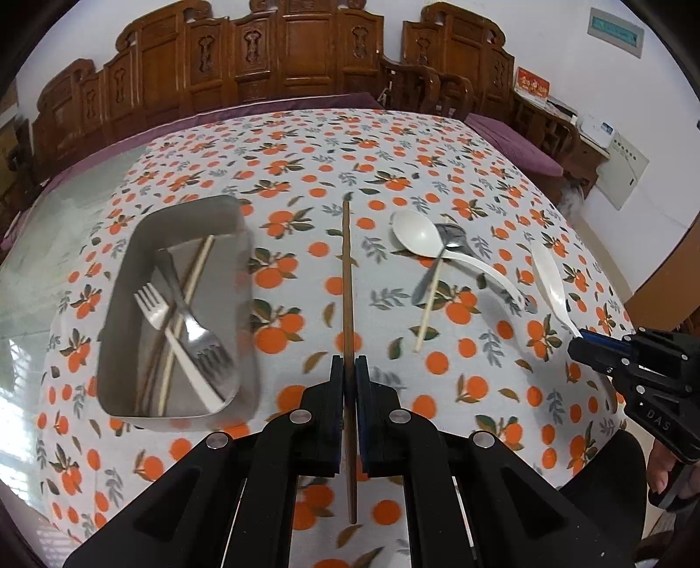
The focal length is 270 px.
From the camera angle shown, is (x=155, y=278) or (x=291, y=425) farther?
(x=155, y=278)

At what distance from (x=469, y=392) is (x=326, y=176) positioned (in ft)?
1.073

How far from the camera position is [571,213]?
4.060 ft

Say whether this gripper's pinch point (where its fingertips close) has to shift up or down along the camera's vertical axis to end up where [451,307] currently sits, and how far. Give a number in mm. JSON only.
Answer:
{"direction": "up", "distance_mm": 25}

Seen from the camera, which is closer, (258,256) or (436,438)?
(436,438)

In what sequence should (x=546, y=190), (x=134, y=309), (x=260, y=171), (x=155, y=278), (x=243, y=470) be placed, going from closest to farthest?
(x=243, y=470)
(x=134, y=309)
(x=155, y=278)
(x=260, y=171)
(x=546, y=190)

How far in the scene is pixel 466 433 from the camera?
181 millimetres

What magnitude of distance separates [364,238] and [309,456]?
25.0 cm

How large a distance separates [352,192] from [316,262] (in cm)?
13.3

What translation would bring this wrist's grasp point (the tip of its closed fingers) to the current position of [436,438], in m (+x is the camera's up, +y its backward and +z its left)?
(-0.006, 0.062, -0.026)

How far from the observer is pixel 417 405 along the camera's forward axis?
193mm

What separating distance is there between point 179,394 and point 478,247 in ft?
1.147

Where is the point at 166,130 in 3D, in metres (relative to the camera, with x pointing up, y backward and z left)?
(0.697, -0.767, 0.766)

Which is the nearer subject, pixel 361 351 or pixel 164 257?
pixel 361 351

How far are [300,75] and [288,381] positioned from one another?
1.277 metres

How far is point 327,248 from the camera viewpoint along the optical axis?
0.905 ft

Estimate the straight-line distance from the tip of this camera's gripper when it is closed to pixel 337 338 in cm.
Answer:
9.1

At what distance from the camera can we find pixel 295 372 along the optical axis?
0.661ft

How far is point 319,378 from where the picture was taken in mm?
201

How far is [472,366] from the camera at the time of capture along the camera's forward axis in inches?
8.42

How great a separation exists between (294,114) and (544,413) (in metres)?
0.708

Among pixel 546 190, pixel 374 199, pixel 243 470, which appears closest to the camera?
pixel 243 470

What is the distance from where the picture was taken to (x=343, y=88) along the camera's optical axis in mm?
966

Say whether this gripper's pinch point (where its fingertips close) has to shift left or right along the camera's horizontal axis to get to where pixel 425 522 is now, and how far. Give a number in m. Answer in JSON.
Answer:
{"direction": "right", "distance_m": 0.016}

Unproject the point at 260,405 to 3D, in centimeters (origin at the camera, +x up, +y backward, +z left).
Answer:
(-8.2, -18.4, 6.8)

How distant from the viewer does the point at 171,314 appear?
212 mm

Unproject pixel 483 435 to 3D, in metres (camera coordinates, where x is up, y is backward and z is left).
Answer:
(-0.042, -0.066, -0.040)
